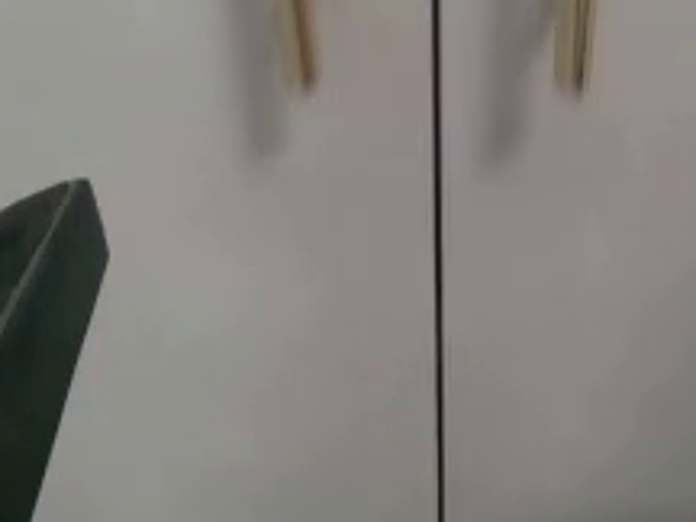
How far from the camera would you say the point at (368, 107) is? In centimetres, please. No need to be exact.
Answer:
34 cm
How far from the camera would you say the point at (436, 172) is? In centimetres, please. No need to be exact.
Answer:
36 cm
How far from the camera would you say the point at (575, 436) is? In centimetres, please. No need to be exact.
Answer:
46 cm
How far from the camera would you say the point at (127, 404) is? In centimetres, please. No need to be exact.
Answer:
45 cm
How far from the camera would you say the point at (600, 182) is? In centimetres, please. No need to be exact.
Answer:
36 cm
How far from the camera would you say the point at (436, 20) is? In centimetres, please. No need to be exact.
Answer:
32 cm
